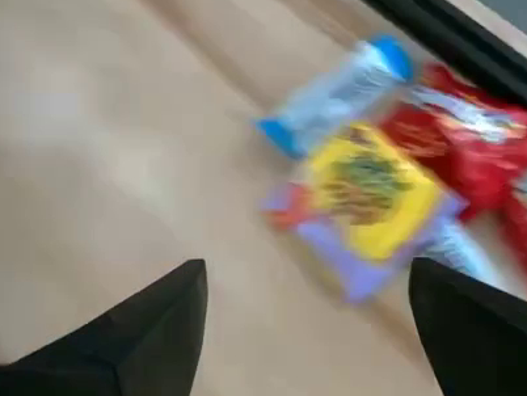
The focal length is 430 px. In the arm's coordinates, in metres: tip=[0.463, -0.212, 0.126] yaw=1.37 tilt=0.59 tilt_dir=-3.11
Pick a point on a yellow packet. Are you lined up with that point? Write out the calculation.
Yellow packet: at (372, 192)
Where the gripper would land: (329, 287)
Offset right in the image: about 0.025 m
Offset up in the image: about 0.050 m
Image right, in the arm's axes = (cos(yaw), sin(yaw)) = (cos(1.37), sin(1.37)) = (0.199, 0.980)
Image up, in the arm's axes = (-sin(yaw), cos(yaw)) = (-0.980, 0.199)
Move = offset right * image right + offset up * image up = 0.025 * (0.199, 0.980) + 0.050 * (-0.980, 0.199) = (-0.044, 0.034) m
New position = tip + move = (0.463, -0.212) + (-0.044, 0.034) = (0.419, -0.178) m
Length of the move = sqrt((-0.044)^2 + 0.034^2) = 0.056 m
Lined up (within 0.02 m)? 0.056 >= 0.02, so no
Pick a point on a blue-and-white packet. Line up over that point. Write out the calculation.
Blue-and-white packet: at (338, 92)
Where the gripper would land: (329, 287)
Offset right in the image: about 0.008 m
Offset up in the image: about 0.106 m
Image right, in the arm's axes = (cos(yaw), sin(yaw)) = (cos(1.37), sin(1.37)) = (0.199, 0.980)
Image up, in the arm's axes = (-sin(yaw), cos(yaw)) = (-0.980, 0.199)
Move = offset right * image right + offset up * image up = 0.008 * (0.199, 0.980) + 0.106 * (-0.980, 0.199) = (-0.102, 0.029) m
New position = tip + move = (0.463, -0.212) + (-0.102, 0.029) = (0.361, -0.183) m
Length of the move = sqrt((-0.102)^2 + 0.029^2) = 0.106 m
Already lined up (within 0.02 m)? 0.106 >= 0.02, so no
